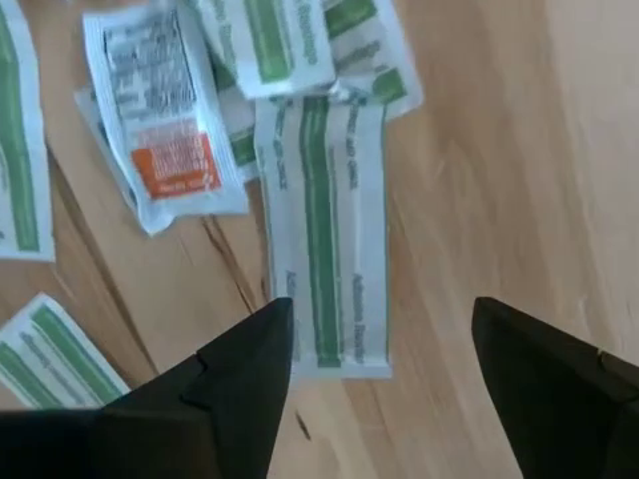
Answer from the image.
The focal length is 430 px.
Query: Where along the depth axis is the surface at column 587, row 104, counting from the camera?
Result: It's roughly 11.0 centimetres from the lens.
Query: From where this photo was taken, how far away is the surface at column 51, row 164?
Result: Close to 12.7 centimetres.
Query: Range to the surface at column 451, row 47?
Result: Its depth is about 11.0 centimetres.
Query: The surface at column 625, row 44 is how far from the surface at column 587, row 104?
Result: Just about 1.7 centimetres.
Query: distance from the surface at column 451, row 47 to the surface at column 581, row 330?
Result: 9.0 centimetres
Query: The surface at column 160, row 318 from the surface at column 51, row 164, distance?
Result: It's about 5.4 centimetres.
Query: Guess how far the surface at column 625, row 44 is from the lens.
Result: The camera is 10.6 centimetres from the surface at column 625, row 44.
